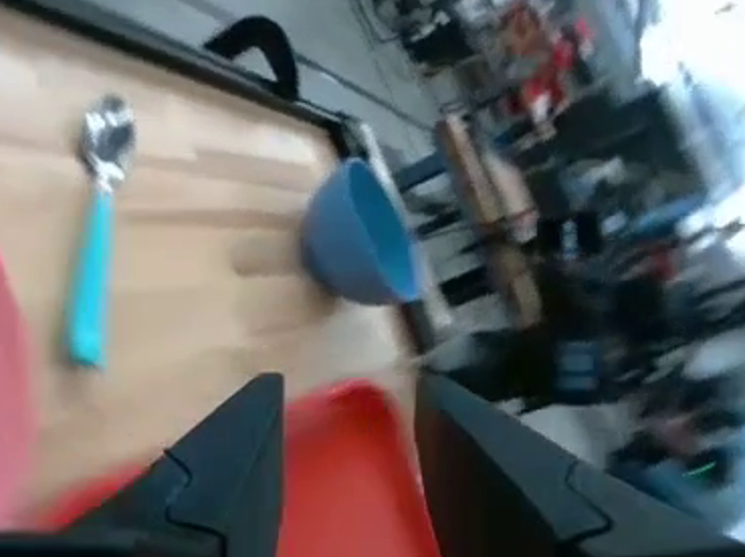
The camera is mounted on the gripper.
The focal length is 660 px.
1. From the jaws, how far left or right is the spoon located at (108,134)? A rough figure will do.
Around 5 in to the left.
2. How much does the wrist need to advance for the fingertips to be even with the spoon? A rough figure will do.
13 in.
